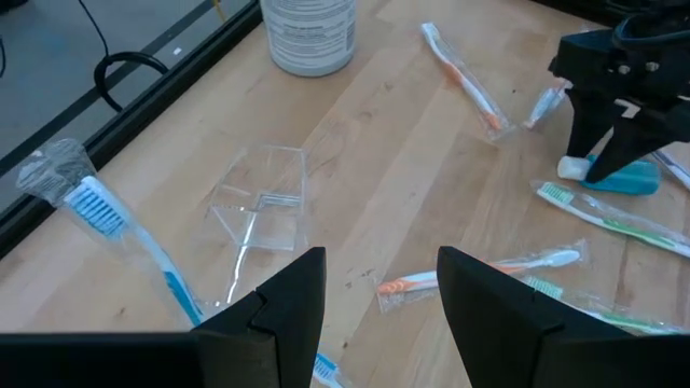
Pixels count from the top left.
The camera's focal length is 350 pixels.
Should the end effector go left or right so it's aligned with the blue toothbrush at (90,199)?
Left
